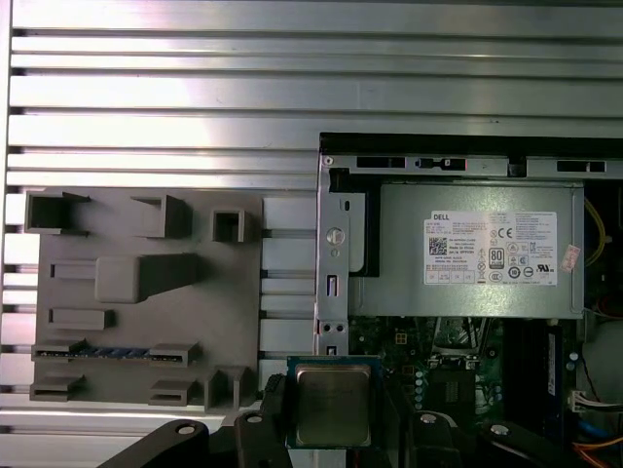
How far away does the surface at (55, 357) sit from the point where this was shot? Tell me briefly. Around 35cm.
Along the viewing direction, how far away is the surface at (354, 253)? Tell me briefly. 21cm.
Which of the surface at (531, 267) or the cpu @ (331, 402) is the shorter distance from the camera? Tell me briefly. That's the cpu @ (331, 402).
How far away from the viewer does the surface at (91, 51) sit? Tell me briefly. About 39cm.
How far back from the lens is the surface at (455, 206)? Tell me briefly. Depth: 22cm.
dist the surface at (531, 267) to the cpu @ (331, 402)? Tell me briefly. About 15cm apart.
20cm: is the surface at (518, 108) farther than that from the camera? yes
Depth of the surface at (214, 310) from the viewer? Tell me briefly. Approximately 37cm.
